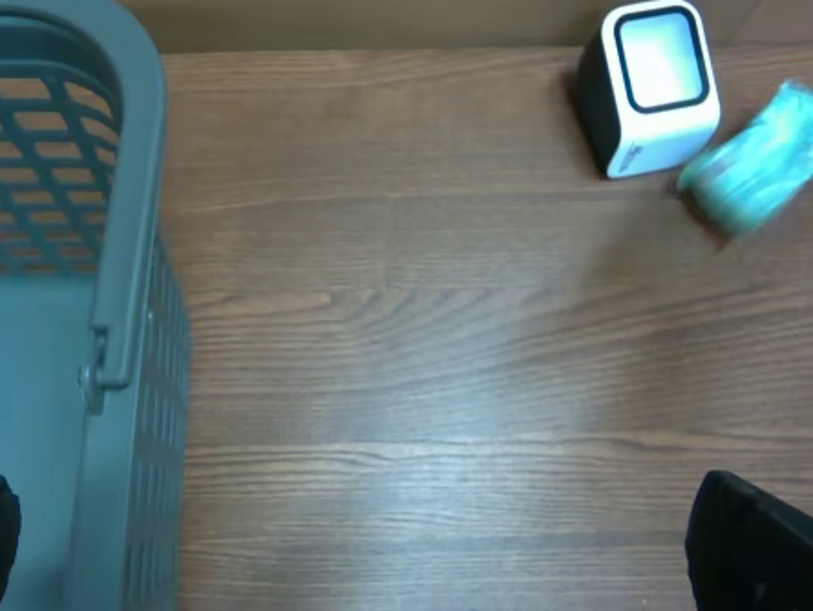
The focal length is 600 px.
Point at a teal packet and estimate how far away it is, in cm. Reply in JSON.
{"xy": [746, 176], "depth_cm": 47.1}
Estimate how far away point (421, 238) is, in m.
0.513
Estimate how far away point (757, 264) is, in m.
0.507
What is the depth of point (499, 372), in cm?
47.4
